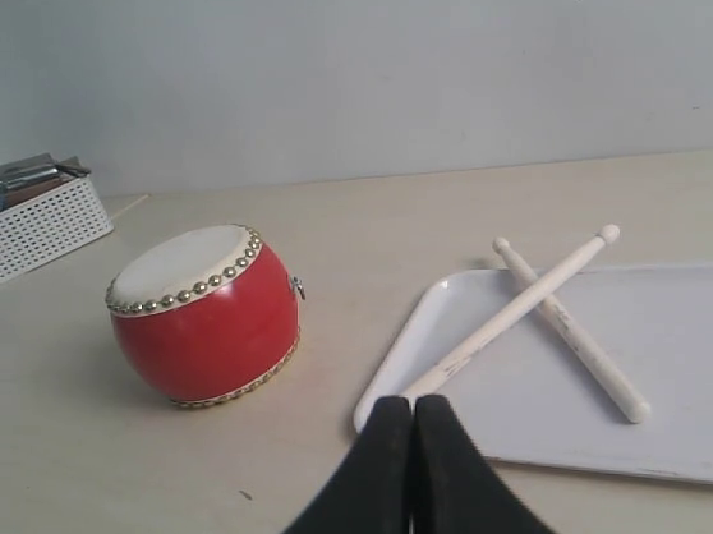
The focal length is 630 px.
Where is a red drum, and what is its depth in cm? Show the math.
Location: (202, 308)
Opposite edges: (139, 373), (275, 255)
Size in pixels = sqrt((275 - 139)^2 + (373 - 255)^2) = 180 px
Real size: about 13.0 cm
Distance = focal length * real size / size in pixels = 630 * 13.0 / 180 = 45.5 cm
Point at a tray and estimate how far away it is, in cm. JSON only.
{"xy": [703, 336], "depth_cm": 40.6}
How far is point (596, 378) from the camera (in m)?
0.40
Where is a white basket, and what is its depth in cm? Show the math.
Location: (49, 225)
Opposite edges: (32, 198), (58, 258)
Size in pixels = sqrt((58 - 32)^2 + (258 - 198)^2) = 65 px
Real size: about 9.1 cm
Distance = focal length * real size / size in pixels = 630 * 9.1 / 65 = 88.2 cm
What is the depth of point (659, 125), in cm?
62.6
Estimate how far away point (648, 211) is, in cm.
56.2
